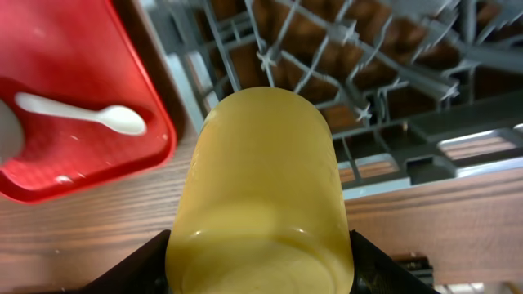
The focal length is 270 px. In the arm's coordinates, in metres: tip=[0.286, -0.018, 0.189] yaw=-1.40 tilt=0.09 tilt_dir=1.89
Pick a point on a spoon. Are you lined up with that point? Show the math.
Spoon: pixel (118, 118)
Where the gripper would land: (278, 98)
Error right in the image ~ -0.177 m
Error up in the image ~ -0.026 m
Image right, in the arm's axes = (cos(yaw), sin(yaw)) = (cos(-1.40), sin(-1.40)) = (0.170, -0.985)
Image up, in the arm's axes = (-sin(yaw), cos(yaw)) = (0.985, 0.170)
Move = error right * image right + error up * image up = -0.177 * (0.170, -0.985) + (-0.026) * (0.985, 0.170) = (-0.056, 0.170) m
New position = tip + move = (0.286, -0.018) + (-0.056, 0.170) = (0.230, 0.152) m
Length of the move = sqrt((-0.056)**2 + 0.170**2) = 0.179 m
Lined up (within 0.02 m)? 0.179 >= 0.02, so no
